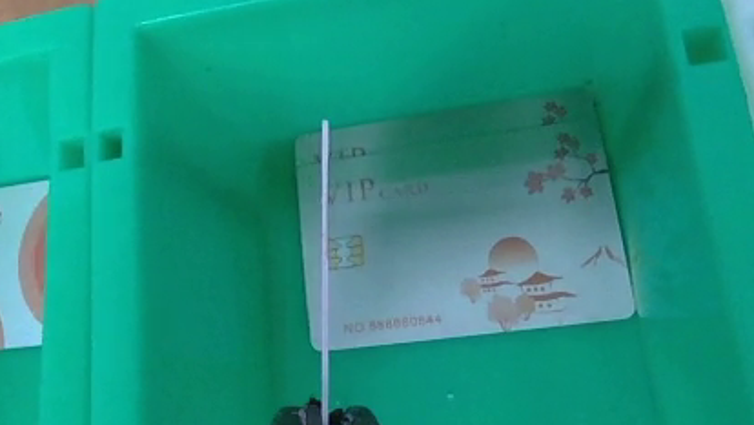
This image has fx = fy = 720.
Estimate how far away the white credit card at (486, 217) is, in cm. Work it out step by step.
Real size ≈ 7.6 cm
Edge pixels: (332, 235), (615, 203)
Size in the image = √((615 − 332)² + (235 − 203)²) = 285 px
Depth = focal length × real size ÷ size in the image = 720 × 7.6 ÷ 285 = 19.2 cm
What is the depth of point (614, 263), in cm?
18.4
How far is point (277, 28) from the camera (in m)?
0.153
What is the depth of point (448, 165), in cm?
20.1
